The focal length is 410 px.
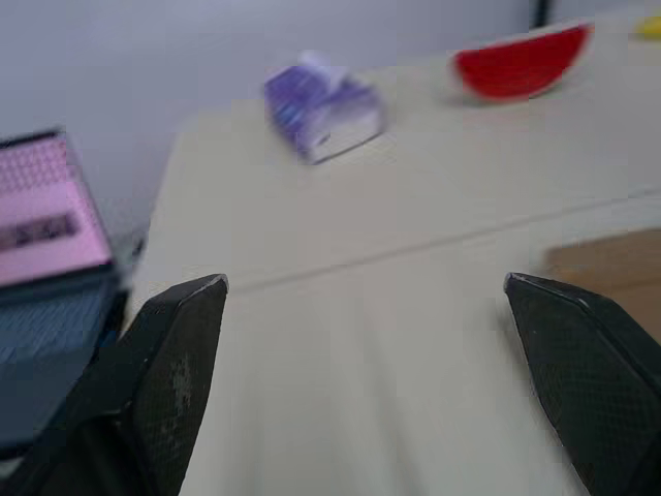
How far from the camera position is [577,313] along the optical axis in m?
0.072

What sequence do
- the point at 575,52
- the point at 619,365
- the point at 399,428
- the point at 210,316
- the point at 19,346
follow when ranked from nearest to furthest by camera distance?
the point at 619,365
the point at 210,316
the point at 399,428
the point at 575,52
the point at 19,346

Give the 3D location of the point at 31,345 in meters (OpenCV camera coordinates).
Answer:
(-0.408, 0.130, 0.544)

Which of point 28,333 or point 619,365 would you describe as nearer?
point 619,365

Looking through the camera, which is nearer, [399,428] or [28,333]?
[399,428]

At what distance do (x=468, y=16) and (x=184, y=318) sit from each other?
3.086 ft

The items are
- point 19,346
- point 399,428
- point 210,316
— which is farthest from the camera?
point 19,346

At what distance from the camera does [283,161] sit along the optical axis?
1.596 ft

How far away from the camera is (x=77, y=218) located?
589mm

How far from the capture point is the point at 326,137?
450 mm

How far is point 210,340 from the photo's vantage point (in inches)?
3.40

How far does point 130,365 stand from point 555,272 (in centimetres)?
28.6

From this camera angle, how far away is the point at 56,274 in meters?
0.617

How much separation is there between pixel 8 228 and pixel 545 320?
715 millimetres

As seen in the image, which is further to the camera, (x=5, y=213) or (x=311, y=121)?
(x=5, y=213)

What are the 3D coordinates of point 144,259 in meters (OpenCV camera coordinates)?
(-0.187, 0.010, 0.403)

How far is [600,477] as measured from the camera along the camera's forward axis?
0.221 feet

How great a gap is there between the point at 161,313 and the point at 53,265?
2.186ft

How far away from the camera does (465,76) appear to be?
44.4 centimetres

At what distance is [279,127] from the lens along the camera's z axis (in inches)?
18.03

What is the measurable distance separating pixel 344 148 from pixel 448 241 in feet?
0.597

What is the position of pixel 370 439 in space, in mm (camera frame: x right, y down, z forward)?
(22, 109, 231)

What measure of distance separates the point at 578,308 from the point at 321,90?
16.60 inches
